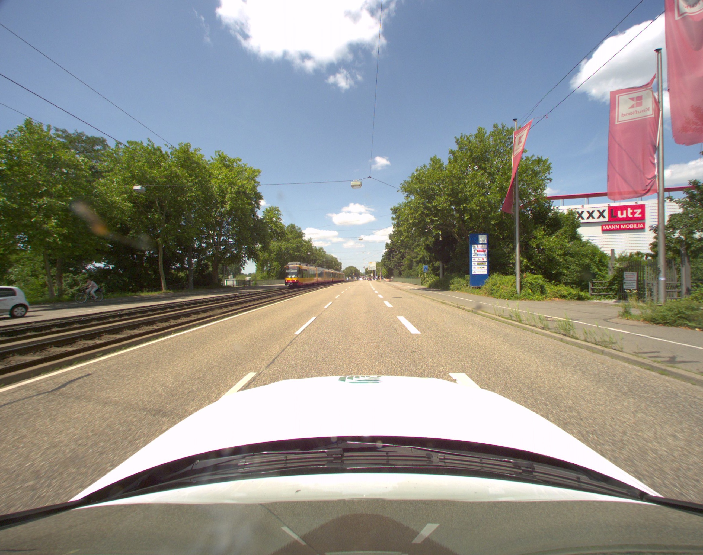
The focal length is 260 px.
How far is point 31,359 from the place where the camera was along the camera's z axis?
5.53m

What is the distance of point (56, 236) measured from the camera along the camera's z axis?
53.6 feet

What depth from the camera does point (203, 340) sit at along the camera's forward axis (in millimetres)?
6291

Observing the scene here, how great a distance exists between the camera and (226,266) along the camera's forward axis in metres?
43.5

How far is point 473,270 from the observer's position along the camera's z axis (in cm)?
2175

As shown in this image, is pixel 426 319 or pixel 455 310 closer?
pixel 426 319

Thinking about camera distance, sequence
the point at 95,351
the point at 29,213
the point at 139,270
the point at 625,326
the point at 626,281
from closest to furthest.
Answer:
the point at 95,351 < the point at 625,326 < the point at 626,281 < the point at 29,213 < the point at 139,270

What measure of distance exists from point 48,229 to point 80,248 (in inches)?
93.2

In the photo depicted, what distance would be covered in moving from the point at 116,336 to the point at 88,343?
0.71 meters

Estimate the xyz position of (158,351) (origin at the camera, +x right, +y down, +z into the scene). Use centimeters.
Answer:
(-404, 152, 537)

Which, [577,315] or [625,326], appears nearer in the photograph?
[625,326]

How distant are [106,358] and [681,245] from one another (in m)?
21.7

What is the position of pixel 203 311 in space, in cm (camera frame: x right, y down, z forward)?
(-746, 169, 1283)

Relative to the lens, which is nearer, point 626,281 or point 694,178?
point 694,178

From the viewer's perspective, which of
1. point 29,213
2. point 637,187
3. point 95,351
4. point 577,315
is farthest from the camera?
point 29,213

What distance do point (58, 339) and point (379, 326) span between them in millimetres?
8351

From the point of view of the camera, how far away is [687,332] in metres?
5.87

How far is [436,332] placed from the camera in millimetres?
6983

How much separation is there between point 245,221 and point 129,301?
21234 mm

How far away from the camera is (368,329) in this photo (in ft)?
24.4

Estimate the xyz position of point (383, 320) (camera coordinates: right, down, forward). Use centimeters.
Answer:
(94, 150, 903)

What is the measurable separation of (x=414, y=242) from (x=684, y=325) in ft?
209

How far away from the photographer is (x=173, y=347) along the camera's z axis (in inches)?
225
